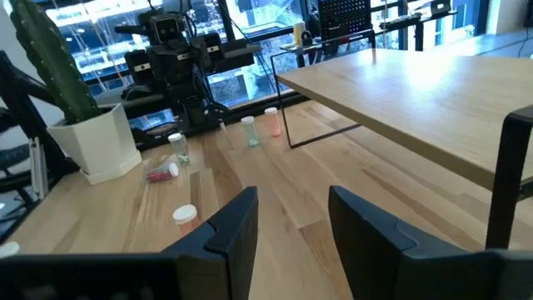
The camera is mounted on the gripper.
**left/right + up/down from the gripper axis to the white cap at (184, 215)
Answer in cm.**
In gripper coordinates, pointing the fingers straight at the white cap at (184, 215) calls for a shift of 11cm left and 12cm down.

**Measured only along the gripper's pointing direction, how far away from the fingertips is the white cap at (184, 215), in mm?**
163mm from the fingertips.

